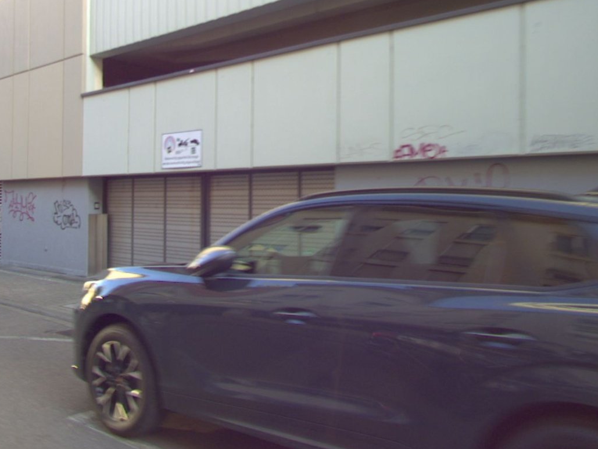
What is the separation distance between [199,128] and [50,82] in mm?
4809

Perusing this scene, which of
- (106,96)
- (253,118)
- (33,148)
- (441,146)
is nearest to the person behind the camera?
(441,146)

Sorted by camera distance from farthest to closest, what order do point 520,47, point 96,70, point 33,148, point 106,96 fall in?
point 33,148 → point 96,70 → point 106,96 → point 520,47

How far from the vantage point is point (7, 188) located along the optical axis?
1324 cm

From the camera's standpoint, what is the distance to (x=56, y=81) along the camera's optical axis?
11675 mm

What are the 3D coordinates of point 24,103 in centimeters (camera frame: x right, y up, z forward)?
(-625, 266, 1246)

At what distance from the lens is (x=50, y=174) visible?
38.7 ft

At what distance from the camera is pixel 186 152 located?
9.29 meters

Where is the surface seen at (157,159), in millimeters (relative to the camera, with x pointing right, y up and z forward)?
(-2436, 1077, 9740)

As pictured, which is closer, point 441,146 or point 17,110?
point 441,146

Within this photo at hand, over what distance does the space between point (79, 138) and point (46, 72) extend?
1981mm

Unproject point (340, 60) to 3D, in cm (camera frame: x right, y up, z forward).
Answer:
(54, 209, 757)

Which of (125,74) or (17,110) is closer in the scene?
(17,110)

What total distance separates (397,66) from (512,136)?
1594 mm

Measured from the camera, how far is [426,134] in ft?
22.7

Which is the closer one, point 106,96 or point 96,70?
point 106,96

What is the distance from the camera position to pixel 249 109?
850cm

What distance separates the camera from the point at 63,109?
1154 cm

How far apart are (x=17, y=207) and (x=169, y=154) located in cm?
559

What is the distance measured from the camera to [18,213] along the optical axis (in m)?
12.9

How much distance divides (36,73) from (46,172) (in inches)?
86.0

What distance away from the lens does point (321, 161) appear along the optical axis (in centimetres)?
777

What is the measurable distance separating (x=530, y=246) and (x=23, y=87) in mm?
12713
